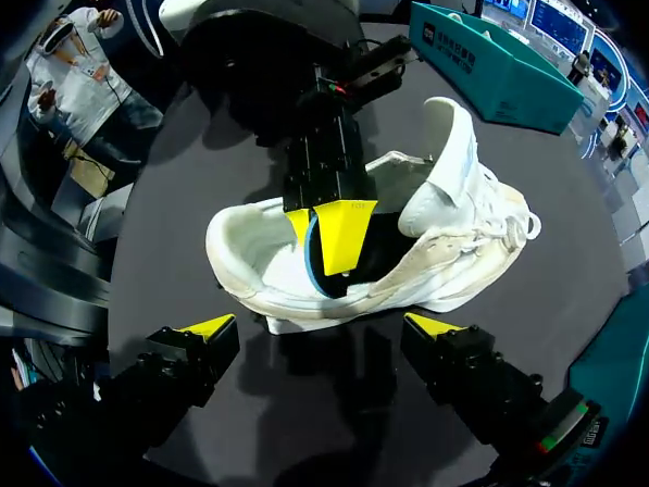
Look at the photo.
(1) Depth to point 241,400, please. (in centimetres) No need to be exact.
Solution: Around 17 centimetres
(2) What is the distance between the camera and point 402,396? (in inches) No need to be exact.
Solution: Around 6 inches
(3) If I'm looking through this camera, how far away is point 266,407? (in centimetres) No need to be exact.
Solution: Around 17 centimetres
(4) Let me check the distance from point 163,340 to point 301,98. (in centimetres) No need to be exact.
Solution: Around 13 centimetres
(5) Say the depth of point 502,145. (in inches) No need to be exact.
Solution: Around 10 inches
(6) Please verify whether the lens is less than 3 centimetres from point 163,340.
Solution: No
